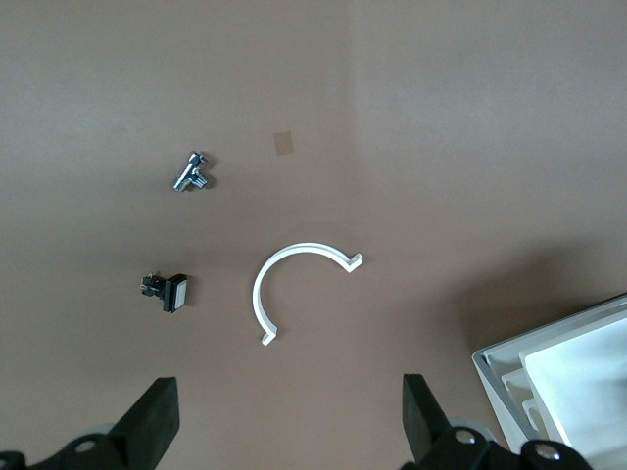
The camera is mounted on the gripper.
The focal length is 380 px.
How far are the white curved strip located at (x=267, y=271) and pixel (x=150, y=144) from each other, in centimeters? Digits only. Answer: 24.2
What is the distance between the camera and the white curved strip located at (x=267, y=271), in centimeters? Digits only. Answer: 56.4
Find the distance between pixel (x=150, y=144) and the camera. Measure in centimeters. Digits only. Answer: 52.0
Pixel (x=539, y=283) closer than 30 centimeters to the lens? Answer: No.
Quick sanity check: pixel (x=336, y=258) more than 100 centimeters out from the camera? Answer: No.
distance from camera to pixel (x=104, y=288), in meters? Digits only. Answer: 0.574
